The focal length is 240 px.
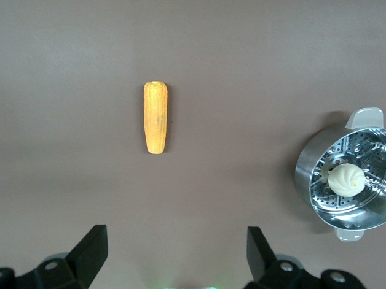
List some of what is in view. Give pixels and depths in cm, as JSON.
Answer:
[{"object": "corn", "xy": [157, 117], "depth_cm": 49.8}]

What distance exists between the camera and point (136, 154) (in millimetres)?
564

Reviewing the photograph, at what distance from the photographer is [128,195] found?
59.1 centimetres

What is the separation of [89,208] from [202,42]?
48.2 cm

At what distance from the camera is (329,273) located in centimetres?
9.8

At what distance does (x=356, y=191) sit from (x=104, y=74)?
0.626 metres

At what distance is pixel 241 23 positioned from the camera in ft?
1.616

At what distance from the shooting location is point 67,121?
54.2 centimetres

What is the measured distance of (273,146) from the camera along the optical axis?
0.562 m

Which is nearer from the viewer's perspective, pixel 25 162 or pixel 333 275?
pixel 333 275

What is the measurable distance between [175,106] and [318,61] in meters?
0.329

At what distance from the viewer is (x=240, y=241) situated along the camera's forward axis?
0.629 meters

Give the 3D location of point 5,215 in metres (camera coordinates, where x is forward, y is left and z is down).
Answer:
(0.600, 0.476, 0.179)

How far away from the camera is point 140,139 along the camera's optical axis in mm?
555

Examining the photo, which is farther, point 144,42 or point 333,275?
point 144,42

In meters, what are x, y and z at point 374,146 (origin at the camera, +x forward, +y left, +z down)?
(0.555, -0.430, 0.004)

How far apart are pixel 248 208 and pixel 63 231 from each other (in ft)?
1.578

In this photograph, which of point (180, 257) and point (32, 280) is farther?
point (180, 257)
